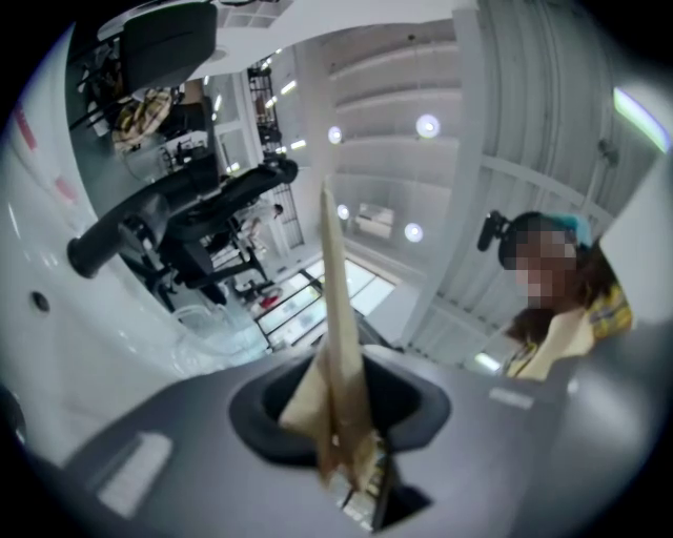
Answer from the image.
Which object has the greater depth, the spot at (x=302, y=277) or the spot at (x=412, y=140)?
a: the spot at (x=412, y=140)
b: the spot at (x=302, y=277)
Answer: b
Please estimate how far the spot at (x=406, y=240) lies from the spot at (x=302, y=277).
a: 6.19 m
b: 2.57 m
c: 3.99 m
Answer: c
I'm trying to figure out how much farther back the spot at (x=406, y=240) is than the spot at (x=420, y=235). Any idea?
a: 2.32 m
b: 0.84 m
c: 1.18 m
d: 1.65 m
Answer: c
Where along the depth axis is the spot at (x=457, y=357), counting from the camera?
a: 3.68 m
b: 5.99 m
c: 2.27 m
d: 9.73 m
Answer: c
